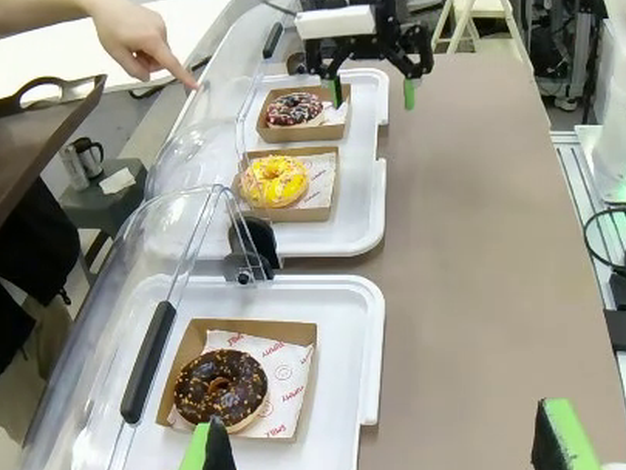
Please verify whether the lens is less than 0.52 meters from the yellow donut at (274, 180).
[a] No [b] Yes
a
Please verify whether the lens is less than 0.4 meters from the dark sprinkled donut at (295, 110).
[a] No [b] Yes
a
Please verify whether the lens is less than 1.9 meters from pixel (418, 144).
[a] No [b] Yes
b
Please verify whether the lens is less than 1 meter from pixel (252, 401).
[a] Yes [b] No
a
Please verify whether the lens is less than 0.4 meters from the chocolate donut at (220, 387).
[a] Yes [b] No
b
Please verify whether the lens is less than 1 meter from pixel (274, 20).
[a] No [b] Yes
b
Pixel (76, 177) or pixel (377, 246): which one is farther away from the camera?
[a] pixel (377, 246) [b] pixel (76, 177)
b
How far away does pixel (356, 441) sit from the point where this was shot?
[a] 0.34 meters [b] 0.24 meters [c] 0.48 meters
c
